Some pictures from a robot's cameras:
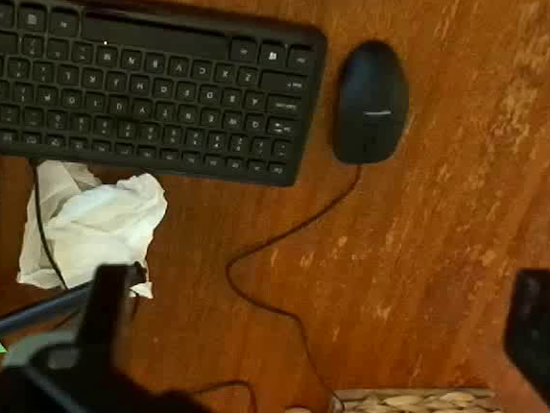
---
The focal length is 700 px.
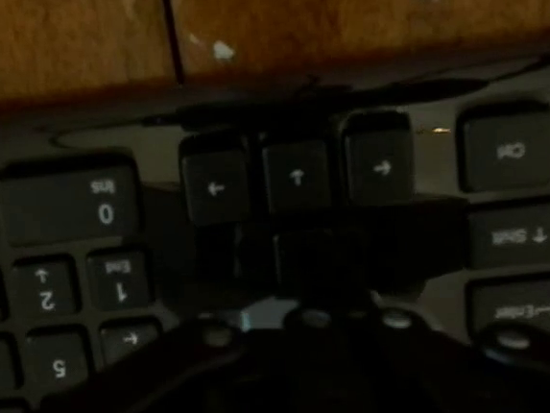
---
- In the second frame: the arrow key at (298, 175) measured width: 15mm.
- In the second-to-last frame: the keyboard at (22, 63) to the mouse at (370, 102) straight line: 285mm.
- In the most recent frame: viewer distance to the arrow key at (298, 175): 164mm.
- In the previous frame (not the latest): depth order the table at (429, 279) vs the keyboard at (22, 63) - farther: The table.
